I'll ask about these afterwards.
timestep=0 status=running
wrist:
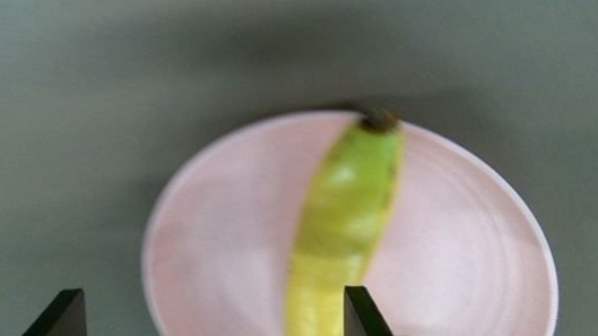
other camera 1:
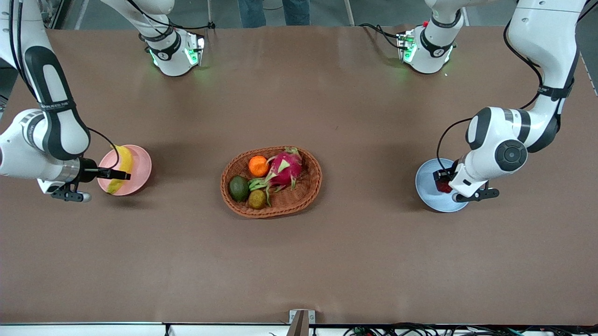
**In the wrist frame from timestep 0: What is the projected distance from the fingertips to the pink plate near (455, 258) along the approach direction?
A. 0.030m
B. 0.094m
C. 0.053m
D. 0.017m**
C

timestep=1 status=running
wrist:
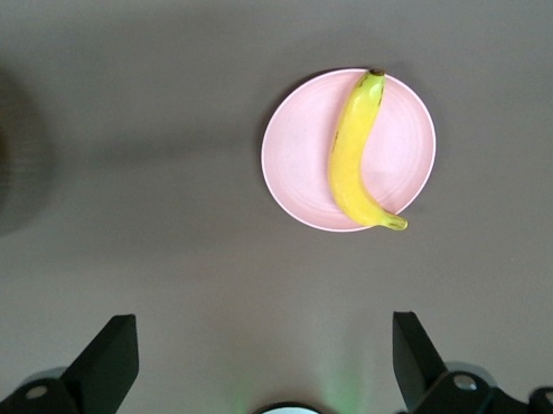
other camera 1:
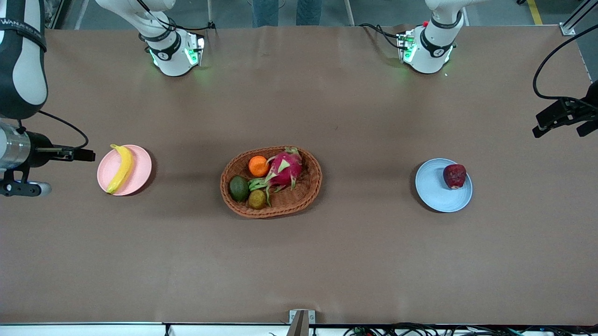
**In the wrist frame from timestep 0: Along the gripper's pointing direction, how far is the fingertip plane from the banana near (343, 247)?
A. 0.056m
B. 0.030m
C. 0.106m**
B

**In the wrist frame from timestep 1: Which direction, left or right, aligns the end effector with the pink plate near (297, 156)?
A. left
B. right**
B

